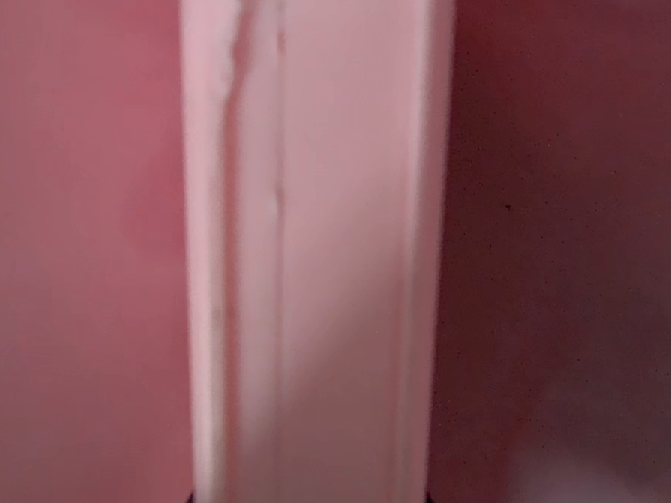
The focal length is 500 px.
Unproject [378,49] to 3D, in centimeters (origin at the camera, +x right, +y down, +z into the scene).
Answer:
(0.4, -2.1, 5.3)

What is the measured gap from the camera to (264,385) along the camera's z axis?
6.2 cm

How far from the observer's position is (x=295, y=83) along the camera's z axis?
5.3 cm

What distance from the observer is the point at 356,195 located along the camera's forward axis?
0.187ft

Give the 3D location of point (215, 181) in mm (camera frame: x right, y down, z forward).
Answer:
(-13, -7, 55)

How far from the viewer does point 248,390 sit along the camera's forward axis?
62mm

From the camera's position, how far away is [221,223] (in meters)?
0.056

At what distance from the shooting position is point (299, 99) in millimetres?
54

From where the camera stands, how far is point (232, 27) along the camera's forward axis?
0.165ft

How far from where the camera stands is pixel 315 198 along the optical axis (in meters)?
0.057

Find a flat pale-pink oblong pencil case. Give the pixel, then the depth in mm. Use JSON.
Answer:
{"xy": [322, 174], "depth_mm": 56}
